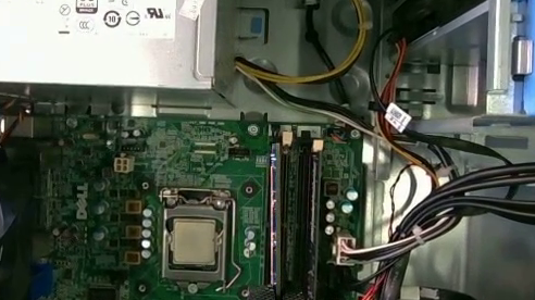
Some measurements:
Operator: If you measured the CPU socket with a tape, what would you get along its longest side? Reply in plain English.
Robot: 6.5 cm, roughly.
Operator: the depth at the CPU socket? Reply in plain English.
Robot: Maybe 30.6 cm.
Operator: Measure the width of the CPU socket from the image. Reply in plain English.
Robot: About 4.5 cm.
